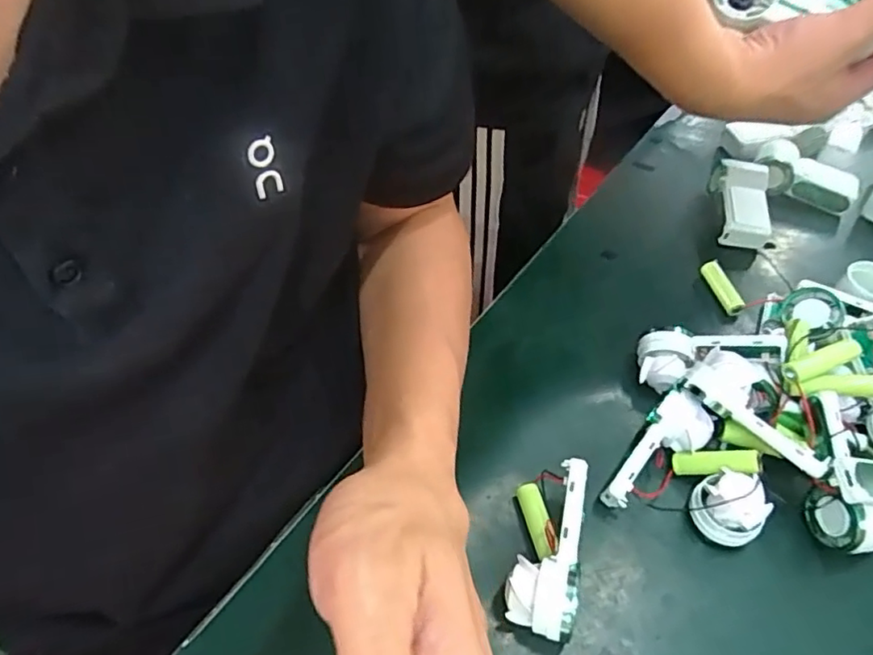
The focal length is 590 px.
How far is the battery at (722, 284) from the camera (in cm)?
49.7
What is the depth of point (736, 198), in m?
0.533
